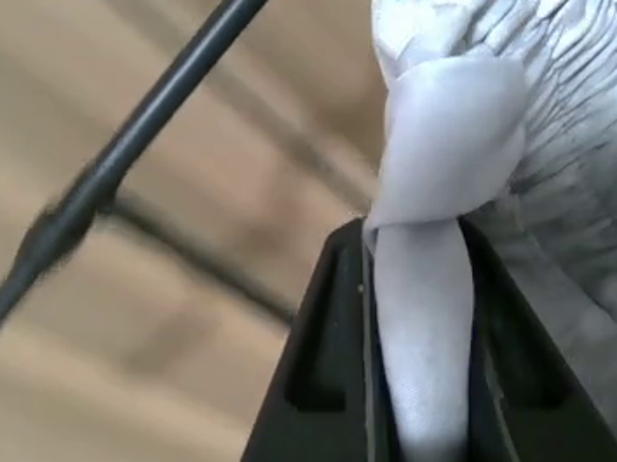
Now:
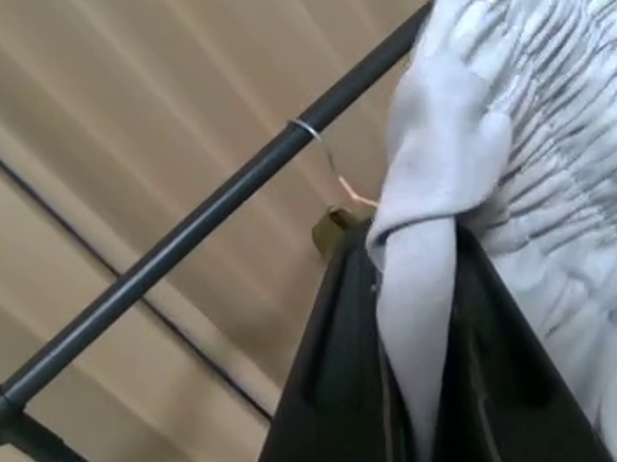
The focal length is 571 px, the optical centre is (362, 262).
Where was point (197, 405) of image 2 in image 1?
[294, 197]
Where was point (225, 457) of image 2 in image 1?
hidden
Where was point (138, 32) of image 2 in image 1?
out of view
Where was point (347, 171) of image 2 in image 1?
out of view
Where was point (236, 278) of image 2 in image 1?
[322, 56]
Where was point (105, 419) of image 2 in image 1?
[206, 212]
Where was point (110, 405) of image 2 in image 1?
[209, 198]
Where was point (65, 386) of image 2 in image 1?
[163, 180]
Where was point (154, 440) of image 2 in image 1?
[255, 232]
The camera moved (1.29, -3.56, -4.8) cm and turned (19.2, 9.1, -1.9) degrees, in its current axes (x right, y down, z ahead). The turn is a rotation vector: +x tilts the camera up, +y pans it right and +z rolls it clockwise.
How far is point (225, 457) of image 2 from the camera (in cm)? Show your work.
Same point in image 1: hidden, so can't triangulate
Depth by eye ≈ 78.8 cm
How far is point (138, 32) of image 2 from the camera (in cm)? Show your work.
Same point in image 1: out of view, so can't triangulate
Depth by eye ≈ 63.4 cm
